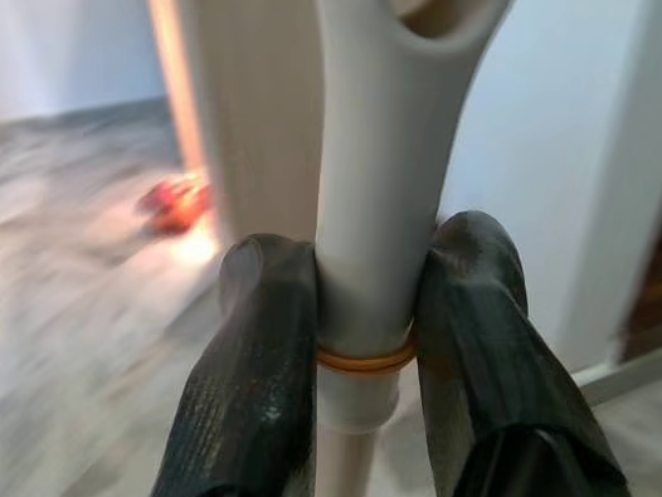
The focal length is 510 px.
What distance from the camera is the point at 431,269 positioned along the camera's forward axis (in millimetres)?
90

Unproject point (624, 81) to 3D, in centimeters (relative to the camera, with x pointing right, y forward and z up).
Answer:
(43.2, 74.9, 24.7)

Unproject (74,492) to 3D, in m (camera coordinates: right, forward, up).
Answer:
(-0.445, 0.902, -0.424)

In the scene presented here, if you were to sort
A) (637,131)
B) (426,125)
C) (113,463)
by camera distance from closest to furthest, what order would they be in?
1. (426,125)
2. (637,131)
3. (113,463)

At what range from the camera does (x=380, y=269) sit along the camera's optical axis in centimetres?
8.5

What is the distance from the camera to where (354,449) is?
4.78 inches

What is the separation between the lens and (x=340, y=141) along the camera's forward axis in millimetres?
75

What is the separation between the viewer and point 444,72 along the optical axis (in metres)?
0.07

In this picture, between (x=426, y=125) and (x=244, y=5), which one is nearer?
(x=426, y=125)

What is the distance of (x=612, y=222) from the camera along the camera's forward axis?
2.672ft

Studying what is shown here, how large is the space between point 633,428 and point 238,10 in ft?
3.46

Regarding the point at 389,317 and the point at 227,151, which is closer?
the point at 389,317

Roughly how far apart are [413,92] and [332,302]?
4.0cm

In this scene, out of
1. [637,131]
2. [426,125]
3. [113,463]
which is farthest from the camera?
[113,463]

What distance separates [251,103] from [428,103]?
0.92 m

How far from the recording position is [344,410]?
10.7 centimetres

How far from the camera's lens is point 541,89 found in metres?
0.85

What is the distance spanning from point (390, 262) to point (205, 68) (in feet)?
2.95

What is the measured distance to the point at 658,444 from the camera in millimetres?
954

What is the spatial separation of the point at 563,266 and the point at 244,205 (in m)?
0.61

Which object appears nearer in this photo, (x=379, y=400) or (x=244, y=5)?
(x=379, y=400)

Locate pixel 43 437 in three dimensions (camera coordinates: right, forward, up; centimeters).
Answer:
(-55.8, 100.4, -36.6)

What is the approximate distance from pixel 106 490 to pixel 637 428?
97.8cm
